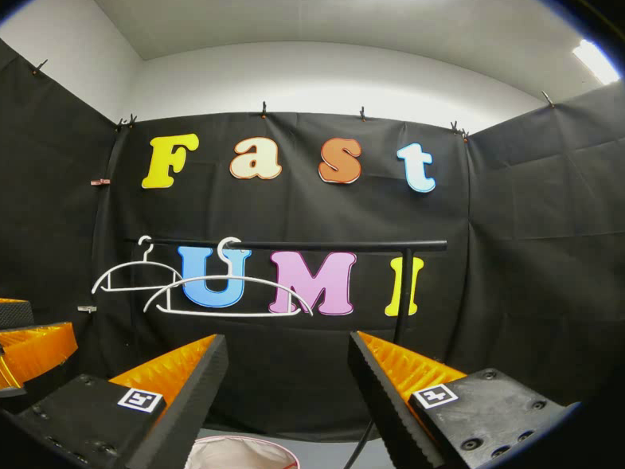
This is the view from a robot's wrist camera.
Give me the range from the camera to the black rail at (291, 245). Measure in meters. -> 0.470 meters
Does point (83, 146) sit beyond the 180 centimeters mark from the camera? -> No
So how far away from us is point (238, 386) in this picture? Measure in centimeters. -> 92.0 centimeters
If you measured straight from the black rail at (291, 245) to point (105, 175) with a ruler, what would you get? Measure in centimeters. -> 121.9 centimeters
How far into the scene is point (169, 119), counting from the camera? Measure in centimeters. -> 108.5 centimeters
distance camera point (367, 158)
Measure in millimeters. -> 1149 millimeters
